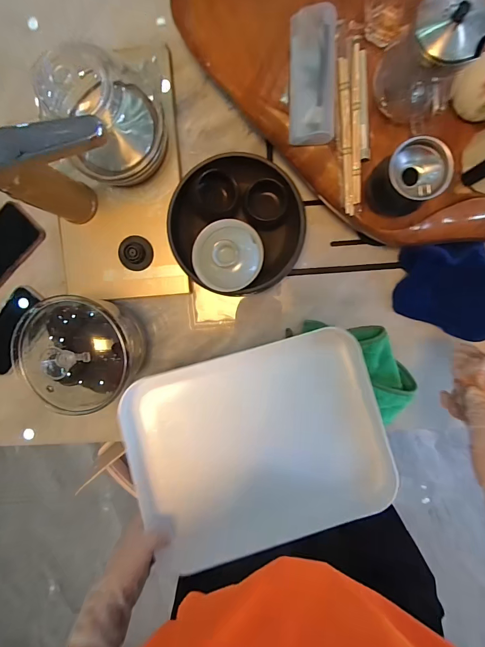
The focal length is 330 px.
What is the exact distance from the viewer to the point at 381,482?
0.440 meters

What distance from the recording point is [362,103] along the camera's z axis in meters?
0.414

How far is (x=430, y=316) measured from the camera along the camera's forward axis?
0.501 metres

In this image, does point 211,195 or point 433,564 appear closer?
point 211,195

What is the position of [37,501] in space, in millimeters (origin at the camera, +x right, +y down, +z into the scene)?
(-724, 630, 1165)

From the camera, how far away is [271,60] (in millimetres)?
419

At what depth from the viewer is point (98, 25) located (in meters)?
0.501

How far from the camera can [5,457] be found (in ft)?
3.700

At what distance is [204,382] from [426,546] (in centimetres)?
107.9

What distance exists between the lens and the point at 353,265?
1.681ft

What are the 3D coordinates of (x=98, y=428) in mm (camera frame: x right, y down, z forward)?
(-274, 200, 626)

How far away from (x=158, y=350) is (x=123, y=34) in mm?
491

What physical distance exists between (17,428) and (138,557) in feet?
1.202

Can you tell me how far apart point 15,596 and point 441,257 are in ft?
5.704

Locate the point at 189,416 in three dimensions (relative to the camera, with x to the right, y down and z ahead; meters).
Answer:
(-0.073, 0.128, 0.454)

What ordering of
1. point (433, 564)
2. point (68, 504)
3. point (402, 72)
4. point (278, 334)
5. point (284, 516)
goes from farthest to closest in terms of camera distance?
point (68, 504), point (433, 564), point (278, 334), point (284, 516), point (402, 72)

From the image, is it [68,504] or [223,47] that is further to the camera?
[68,504]

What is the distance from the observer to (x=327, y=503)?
1.489 feet

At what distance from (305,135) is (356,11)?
0.542ft

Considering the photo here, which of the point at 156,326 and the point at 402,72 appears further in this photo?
the point at 156,326

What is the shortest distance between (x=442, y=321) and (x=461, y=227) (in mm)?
136

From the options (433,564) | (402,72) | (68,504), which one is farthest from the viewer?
(68,504)

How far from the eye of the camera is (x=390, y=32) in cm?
39.9
